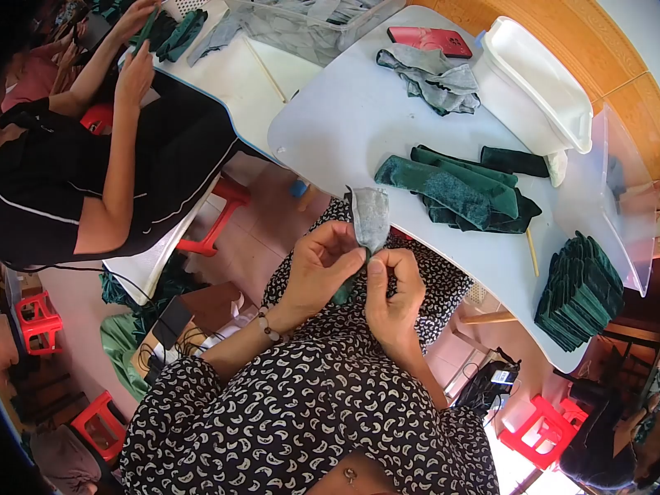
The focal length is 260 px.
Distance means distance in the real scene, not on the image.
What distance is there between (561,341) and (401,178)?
44.9 centimetres

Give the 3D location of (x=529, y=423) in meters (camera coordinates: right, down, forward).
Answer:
(1.144, 1.071, 0.867)

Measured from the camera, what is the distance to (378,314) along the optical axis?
26.9 centimetres

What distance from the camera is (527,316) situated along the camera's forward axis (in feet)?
1.11

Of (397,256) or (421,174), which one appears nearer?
(397,256)

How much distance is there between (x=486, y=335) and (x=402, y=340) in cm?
103.0

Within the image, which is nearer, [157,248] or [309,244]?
[309,244]

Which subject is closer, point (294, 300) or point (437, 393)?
point (294, 300)

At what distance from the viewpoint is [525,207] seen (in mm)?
315

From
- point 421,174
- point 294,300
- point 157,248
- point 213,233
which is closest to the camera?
point 294,300

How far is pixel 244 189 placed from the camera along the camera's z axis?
99.5 cm

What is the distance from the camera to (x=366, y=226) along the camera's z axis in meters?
0.27

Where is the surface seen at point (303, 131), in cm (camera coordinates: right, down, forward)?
(-4.0, -16.2, 32.7)

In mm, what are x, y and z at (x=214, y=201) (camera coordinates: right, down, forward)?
(-445, -173, 894)

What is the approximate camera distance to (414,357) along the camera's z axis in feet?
0.99

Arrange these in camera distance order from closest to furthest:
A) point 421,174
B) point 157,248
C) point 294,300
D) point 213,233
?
point 294,300, point 421,174, point 157,248, point 213,233

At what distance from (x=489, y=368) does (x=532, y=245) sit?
0.60 metres

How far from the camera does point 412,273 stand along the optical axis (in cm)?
26.7

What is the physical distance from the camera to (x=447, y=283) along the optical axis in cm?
55.4

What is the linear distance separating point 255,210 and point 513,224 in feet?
3.04

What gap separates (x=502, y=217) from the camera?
0.32 meters

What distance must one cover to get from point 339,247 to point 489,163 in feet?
0.89

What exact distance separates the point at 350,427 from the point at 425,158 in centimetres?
32.8
